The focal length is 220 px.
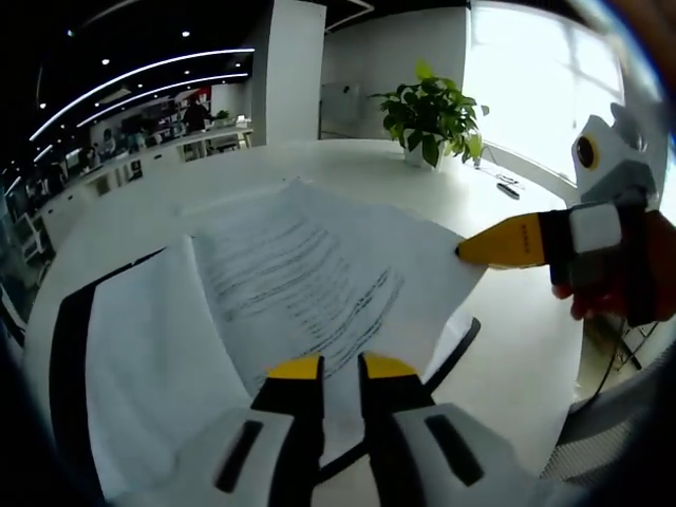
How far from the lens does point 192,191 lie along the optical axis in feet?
1.395

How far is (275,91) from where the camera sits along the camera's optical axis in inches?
79.71

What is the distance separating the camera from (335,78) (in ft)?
8.818

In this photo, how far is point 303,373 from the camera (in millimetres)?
86

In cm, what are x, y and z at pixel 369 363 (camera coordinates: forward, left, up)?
(9.8, -1.3, -5.3)

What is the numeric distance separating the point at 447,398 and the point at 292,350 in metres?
0.123

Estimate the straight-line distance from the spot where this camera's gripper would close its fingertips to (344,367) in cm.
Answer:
3.1

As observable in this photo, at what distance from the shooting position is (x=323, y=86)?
9.329 feet

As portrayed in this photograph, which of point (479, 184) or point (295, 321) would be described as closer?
point (295, 321)

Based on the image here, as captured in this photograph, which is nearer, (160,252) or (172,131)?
(160,252)

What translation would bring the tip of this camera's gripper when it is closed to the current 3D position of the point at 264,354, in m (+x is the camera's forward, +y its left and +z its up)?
(0.027, 0.059, -0.014)

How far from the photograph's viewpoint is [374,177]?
522 mm

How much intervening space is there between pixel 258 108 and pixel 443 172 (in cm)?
259.2

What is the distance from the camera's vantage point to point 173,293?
0.579 ft

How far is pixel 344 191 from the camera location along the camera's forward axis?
0.427m

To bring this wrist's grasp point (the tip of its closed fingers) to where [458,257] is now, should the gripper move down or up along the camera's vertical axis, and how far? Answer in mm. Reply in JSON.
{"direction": "up", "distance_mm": 57}

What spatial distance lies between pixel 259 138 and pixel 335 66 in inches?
69.84

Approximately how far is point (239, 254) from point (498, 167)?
5.414 ft

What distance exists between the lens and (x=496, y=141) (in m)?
1.549

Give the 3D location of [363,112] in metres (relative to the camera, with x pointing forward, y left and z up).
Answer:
(2.630, -0.313, 1.950)

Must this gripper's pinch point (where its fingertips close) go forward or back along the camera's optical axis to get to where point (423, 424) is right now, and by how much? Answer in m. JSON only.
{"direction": "back", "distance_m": 0.067}

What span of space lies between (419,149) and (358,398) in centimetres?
70.1

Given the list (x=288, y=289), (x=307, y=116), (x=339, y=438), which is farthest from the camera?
(x=307, y=116)

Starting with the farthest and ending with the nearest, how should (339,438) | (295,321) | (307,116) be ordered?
1. (307,116)
2. (295,321)
3. (339,438)

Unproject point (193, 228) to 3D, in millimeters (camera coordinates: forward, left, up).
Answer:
(294, 232, 39)

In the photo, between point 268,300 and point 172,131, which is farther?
point 172,131

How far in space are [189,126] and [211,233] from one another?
446.9 centimetres
